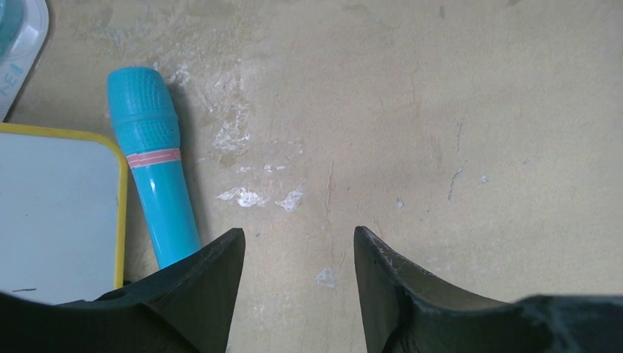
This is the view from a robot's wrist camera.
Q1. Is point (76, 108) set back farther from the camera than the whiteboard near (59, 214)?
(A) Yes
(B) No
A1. (A)

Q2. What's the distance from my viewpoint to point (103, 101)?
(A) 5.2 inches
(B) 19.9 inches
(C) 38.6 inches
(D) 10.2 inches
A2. (D)

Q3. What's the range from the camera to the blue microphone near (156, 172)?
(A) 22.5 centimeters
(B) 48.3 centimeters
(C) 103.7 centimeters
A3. (A)

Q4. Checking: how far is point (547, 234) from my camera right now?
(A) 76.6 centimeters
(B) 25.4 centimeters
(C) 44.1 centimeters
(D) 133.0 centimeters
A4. (B)

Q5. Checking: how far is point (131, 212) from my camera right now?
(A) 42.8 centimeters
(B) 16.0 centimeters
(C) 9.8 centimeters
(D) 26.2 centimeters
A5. (D)

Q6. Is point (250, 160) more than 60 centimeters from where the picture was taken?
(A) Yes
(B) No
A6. (B)

